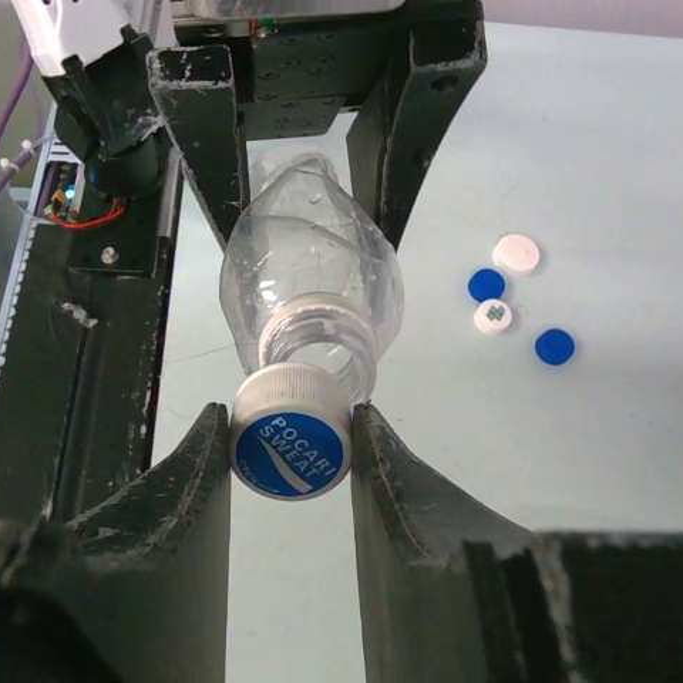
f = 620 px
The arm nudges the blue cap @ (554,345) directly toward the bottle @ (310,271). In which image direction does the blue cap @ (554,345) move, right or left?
Left.
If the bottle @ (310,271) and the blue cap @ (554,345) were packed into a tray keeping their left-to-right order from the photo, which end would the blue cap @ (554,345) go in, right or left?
Right.
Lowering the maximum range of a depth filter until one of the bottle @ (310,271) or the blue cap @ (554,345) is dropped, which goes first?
The blue cap.
